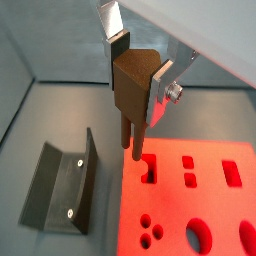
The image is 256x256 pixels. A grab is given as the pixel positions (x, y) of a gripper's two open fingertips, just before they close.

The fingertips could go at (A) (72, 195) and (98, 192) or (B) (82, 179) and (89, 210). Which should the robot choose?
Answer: A

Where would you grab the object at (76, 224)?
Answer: [[75, 182], [100, 186]]

